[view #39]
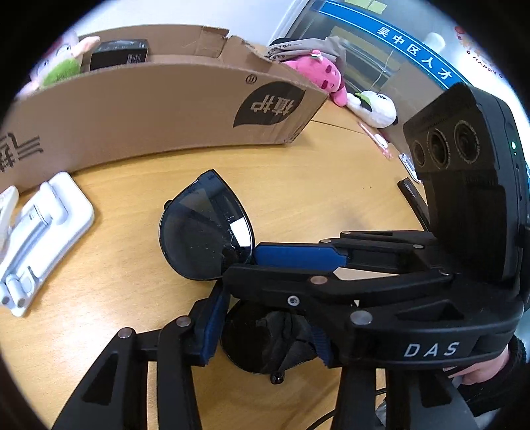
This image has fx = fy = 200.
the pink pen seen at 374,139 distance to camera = 18.5 inches
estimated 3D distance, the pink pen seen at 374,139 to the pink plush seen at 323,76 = 8.8 inches
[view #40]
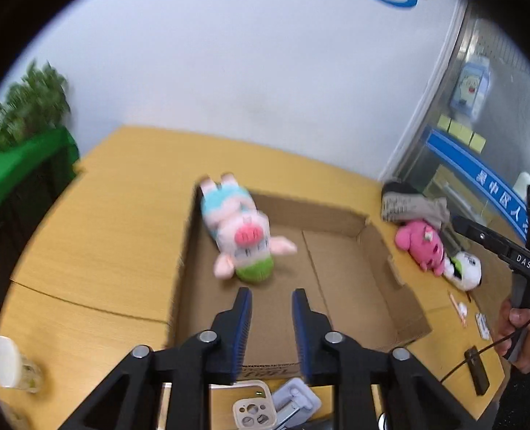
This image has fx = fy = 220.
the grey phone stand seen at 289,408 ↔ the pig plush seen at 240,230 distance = 10.4 inches
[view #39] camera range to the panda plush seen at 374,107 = 19.1 inches
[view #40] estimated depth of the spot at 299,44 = 26.7 inches
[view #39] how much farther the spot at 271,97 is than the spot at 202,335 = 3.2 inches
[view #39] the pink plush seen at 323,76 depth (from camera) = 16.2 inches
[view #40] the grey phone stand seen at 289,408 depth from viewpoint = 8.1 inches
